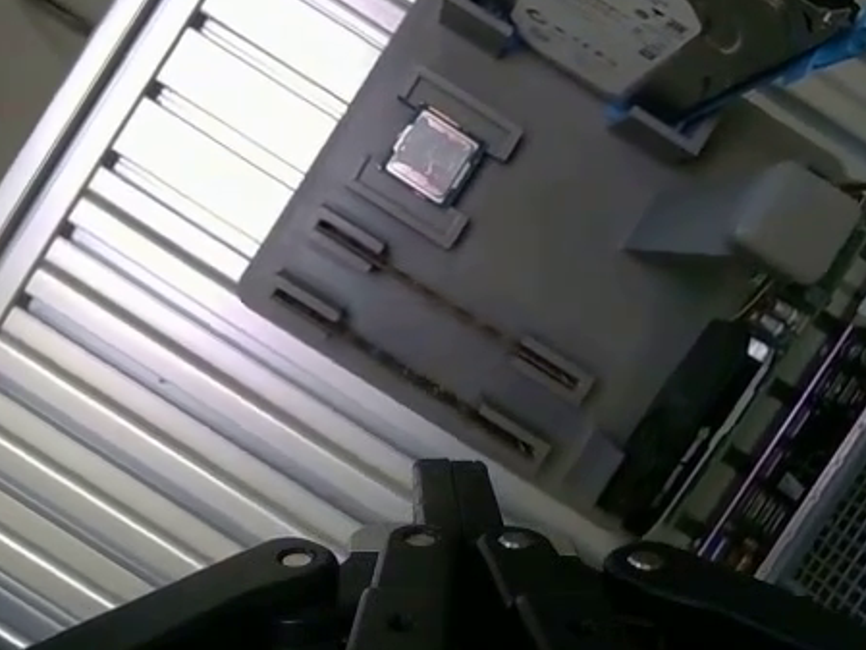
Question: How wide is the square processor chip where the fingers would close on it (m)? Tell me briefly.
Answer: Roughly 0.035 m.

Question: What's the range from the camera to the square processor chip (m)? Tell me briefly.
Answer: It's roughly 0.342 m from the lens.

